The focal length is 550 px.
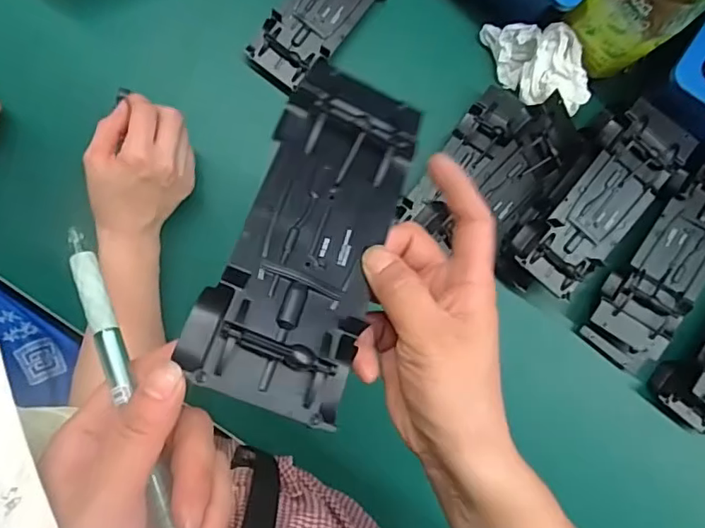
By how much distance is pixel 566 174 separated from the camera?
0.53 meters

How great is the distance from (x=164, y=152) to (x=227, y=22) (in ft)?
0.55

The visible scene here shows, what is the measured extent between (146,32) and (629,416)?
63.7 cm

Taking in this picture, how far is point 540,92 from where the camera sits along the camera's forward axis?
532 mm

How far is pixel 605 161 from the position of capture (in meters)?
0.51

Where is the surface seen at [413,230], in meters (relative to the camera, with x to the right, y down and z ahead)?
(0.032, -0.018, 0.291)

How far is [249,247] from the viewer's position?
254 mm

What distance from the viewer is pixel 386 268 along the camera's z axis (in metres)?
0.26

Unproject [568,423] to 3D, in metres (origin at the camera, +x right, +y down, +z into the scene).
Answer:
(0.237, 0.176, 0.607)

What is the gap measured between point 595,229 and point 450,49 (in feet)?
0.78

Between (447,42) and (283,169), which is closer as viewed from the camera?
(283,169)

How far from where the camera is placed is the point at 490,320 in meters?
0.26

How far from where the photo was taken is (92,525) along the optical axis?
0.20m

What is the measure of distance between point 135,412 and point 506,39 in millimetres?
489

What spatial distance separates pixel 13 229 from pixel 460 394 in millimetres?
506

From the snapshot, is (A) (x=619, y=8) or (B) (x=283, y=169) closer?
(B) (x=283, y=169)

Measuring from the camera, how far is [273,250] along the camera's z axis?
0.26m

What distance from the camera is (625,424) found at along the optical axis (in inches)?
23.51

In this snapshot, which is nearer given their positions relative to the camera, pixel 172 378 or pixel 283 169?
pixel 172 378

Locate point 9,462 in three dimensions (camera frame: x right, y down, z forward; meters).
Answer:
(-0.123, 0.071, 0.199)

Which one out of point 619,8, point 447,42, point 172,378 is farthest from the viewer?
point 447,42

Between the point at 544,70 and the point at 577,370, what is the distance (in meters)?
0.31

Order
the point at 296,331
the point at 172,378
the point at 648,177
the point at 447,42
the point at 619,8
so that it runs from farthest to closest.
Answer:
the point at 447,42 > the point at 648,177 > the point at 619,8 > the point at 296,331 > the point at 172,378
